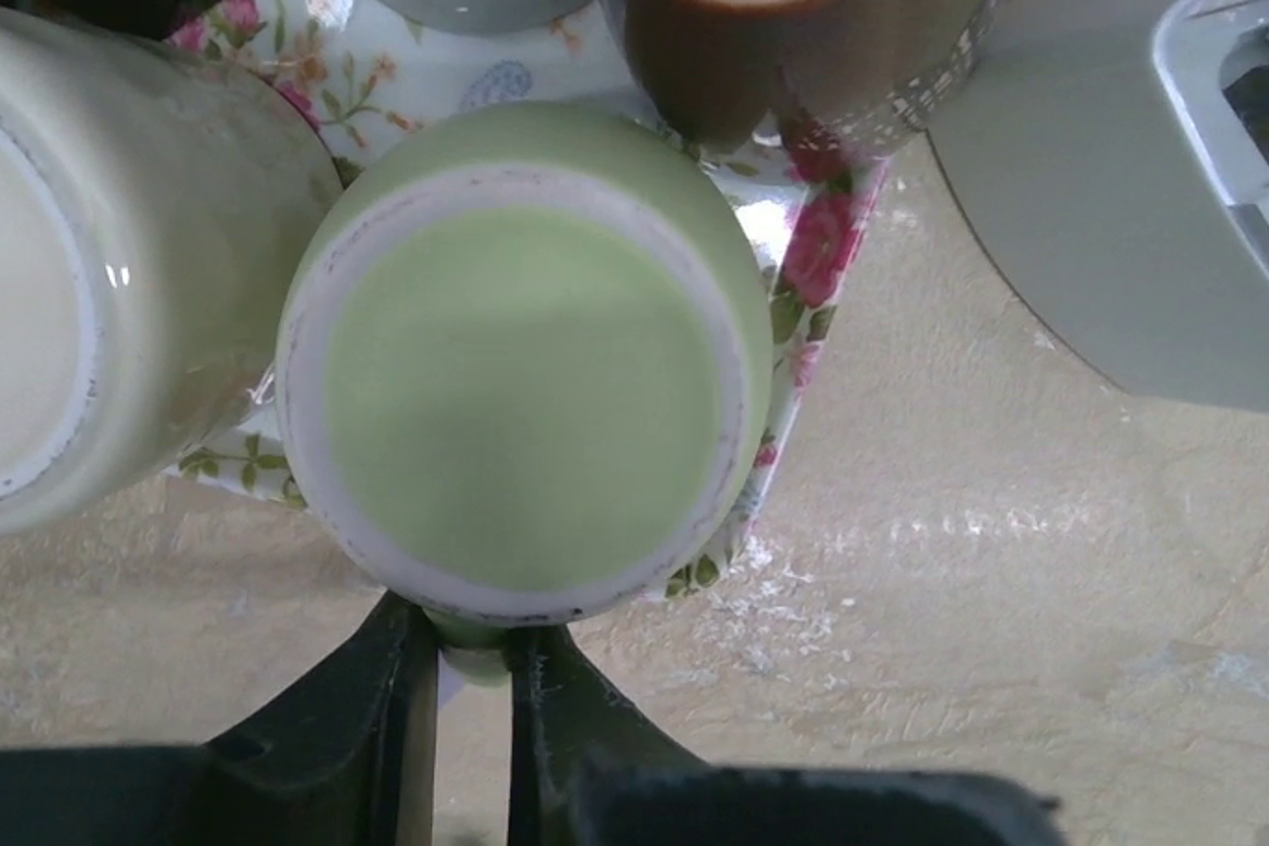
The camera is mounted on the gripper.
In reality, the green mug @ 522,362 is 5.8 cm wide.
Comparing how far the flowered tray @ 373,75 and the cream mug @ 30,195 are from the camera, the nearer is the cream mug.
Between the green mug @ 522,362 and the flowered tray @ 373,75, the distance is 12.0 cm.
